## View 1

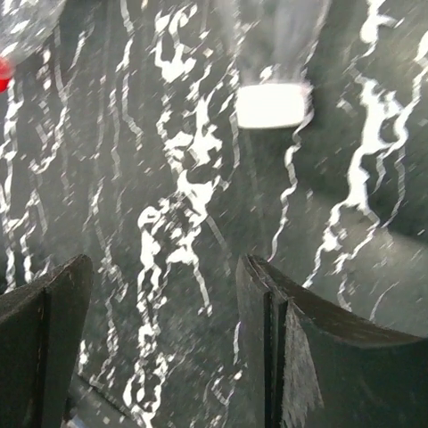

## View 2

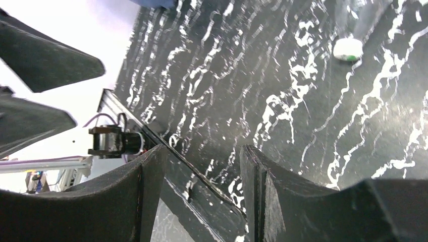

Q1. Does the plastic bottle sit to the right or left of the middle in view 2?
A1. Right

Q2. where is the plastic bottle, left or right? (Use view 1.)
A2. Left

